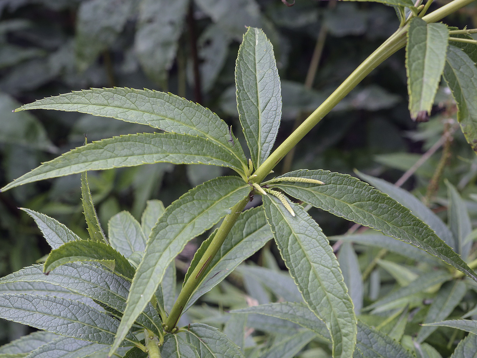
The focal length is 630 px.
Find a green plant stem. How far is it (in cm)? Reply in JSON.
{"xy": [203, 263], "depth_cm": 31.7}
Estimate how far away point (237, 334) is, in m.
0.405
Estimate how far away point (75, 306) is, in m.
0.321
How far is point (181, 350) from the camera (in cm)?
31.7
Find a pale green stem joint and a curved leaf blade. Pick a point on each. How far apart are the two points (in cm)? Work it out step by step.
Pale green stem joint: pixel (153, 350), depth ~ 31.3 cm
Curved leaf blade: pixel (147, 113), depth ~ 29.4 cm
Gap in the image plane ~ 11.4 cm
Depth gap = 31.3 - 29.4 = 1.9 cm
Straight-line distance = sqrt(gap in the image plane**2 + depth gap**2) = sqrt(11.4**2 + 1.9**2) = 11.6 cm
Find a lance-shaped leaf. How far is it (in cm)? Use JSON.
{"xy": [132, 154], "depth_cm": 27.4}
